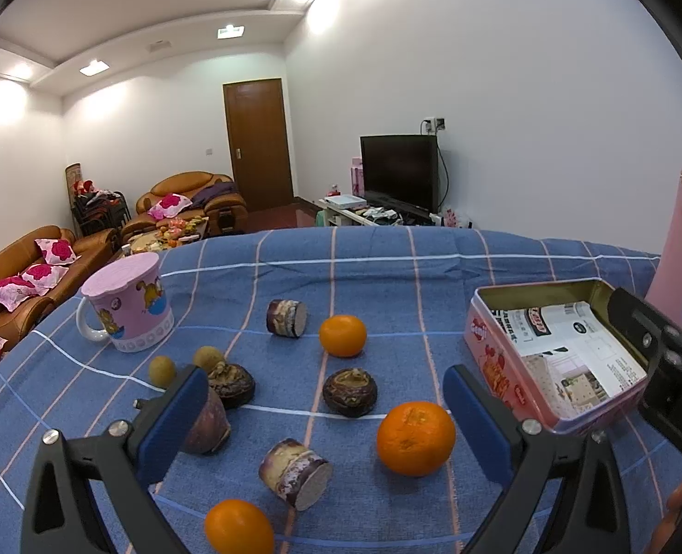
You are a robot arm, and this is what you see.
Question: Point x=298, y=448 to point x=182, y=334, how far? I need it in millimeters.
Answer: 207 mm or so.

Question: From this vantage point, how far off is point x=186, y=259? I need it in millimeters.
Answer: 356 mm or so.

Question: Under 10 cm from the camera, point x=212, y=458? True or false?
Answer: false

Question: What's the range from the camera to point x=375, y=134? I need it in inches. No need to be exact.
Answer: 81 in or so.

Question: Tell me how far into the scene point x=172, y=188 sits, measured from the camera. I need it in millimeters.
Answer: Roughly 3141 mm from the viewpoint.

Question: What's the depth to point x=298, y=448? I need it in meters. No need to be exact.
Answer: The depth is 0.13 m.

